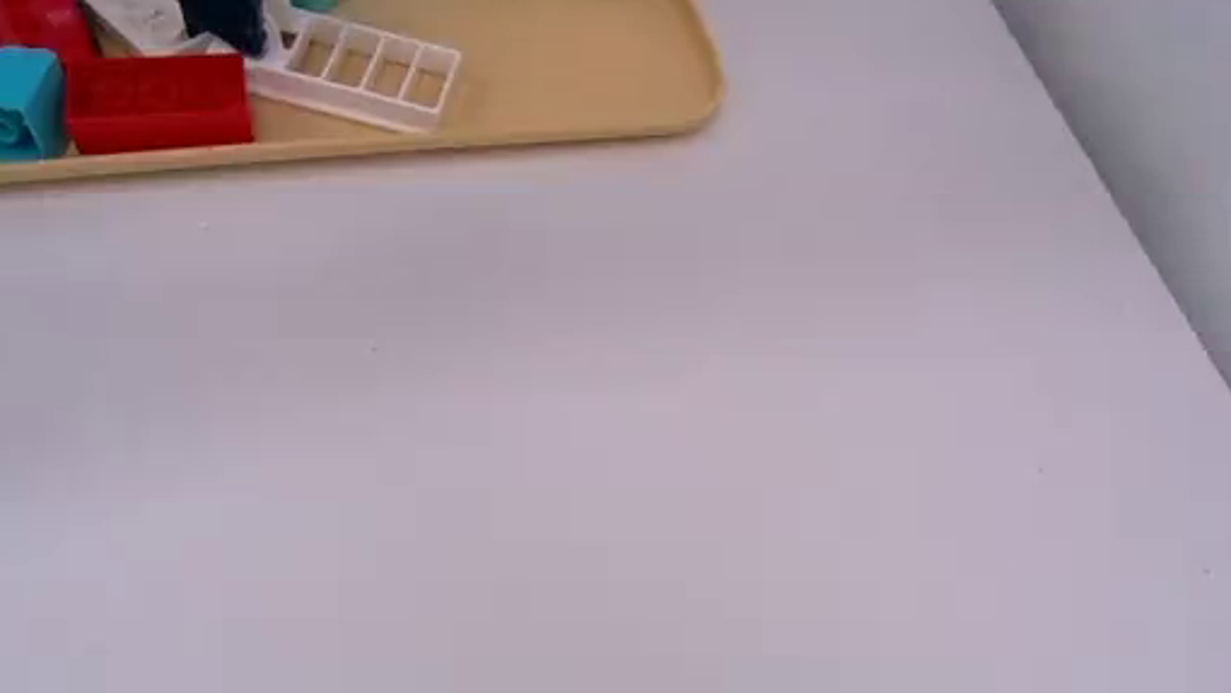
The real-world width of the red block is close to 3.4 cm.
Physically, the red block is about 6.5 cm in length.
